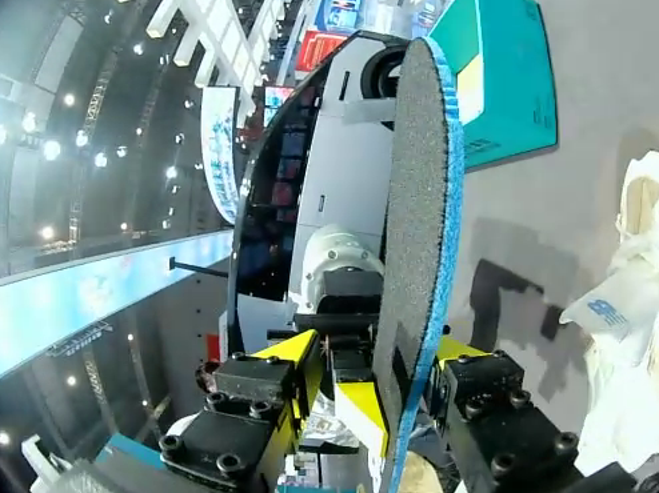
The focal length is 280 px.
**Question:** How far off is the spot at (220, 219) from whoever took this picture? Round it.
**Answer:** 6.8 meters

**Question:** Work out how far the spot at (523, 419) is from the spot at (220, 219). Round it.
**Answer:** 7.3 meters

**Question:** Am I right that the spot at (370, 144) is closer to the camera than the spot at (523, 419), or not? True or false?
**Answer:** False

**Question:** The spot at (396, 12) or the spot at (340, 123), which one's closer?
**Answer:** The spot at (340, 123)

